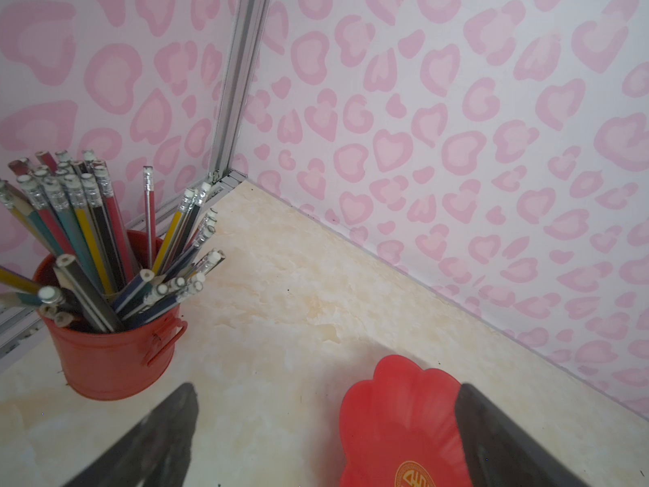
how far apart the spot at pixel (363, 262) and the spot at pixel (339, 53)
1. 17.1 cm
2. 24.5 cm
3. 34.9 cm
3
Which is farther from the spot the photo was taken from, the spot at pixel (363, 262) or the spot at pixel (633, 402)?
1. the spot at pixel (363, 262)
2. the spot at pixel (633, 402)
2
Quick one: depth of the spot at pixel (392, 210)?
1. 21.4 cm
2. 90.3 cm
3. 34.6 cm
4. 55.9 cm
4
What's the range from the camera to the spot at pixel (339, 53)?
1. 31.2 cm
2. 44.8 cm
2
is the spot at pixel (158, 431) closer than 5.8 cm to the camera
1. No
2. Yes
1
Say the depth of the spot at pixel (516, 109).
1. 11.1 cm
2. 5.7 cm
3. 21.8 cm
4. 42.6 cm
4
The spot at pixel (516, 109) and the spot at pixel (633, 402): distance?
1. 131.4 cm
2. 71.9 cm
2
